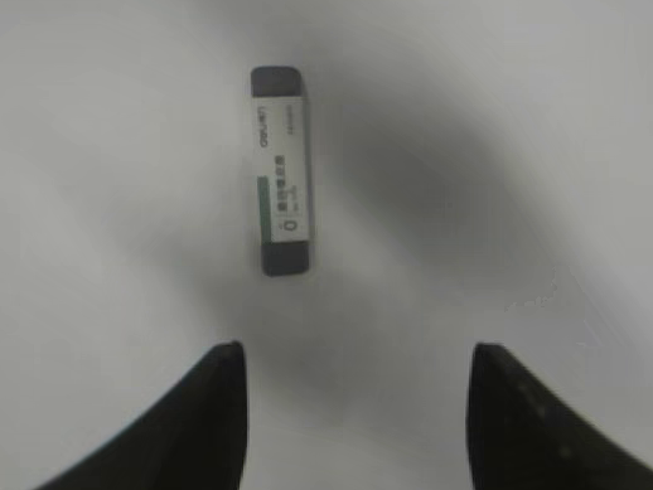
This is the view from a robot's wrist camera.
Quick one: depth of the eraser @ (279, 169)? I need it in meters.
The camera is 0.202 meters from the eraser @ (279, 169).

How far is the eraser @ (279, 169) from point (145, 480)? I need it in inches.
Just about 5.4 inches.

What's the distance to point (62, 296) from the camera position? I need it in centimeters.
I'd say 21.2 centimeters.

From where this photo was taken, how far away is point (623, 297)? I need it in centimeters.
About 20.6 centimeters.

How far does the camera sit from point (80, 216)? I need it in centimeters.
The depth is 20.8 centimeters.

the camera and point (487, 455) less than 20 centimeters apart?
yes

